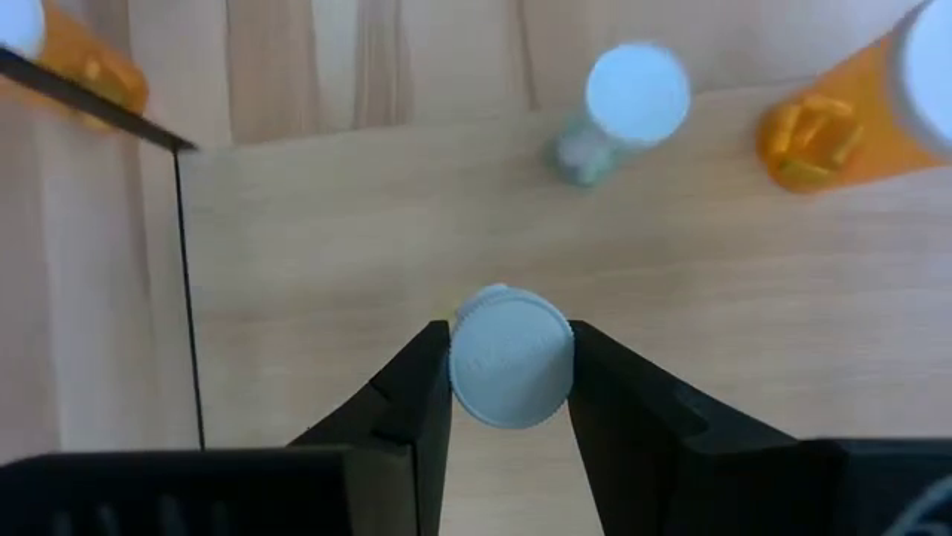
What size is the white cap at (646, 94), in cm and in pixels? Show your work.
Physical size ~ 2.6 cm
Endpoints: (586, 86), (689, 101)
Apparent size = sqrt((689 - 586)**2 + (101 - 86)**2) = 104 px
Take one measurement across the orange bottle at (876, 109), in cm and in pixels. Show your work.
Physical size ~ 3.7 cm
Endpoints: (843, 63), (918, 169)
Apparent size = sqrt((918 - 843)**2 + (169 - 63)**2) = 130 px
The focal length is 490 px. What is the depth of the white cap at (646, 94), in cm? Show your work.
Depth = focal length * physical size / apparent size = 490 * 2.6 / 104 = 12.2 cm
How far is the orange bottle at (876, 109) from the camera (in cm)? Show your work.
Depth = focal length * physical size / apparent size = 490 * 3.7 / 130 = 13.9 cm
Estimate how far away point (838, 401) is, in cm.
18.0
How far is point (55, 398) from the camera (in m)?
0.219
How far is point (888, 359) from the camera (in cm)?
18.1
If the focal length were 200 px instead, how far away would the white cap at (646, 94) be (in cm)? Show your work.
Depth = focal length * physical size / apparent size = 200 * 2.6 / 104 = 5.0 cm
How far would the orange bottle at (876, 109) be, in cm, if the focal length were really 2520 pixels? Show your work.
Depth = focal length * physical size / apparent size = 2520 * 3.7 / 130 = 71.7 cm
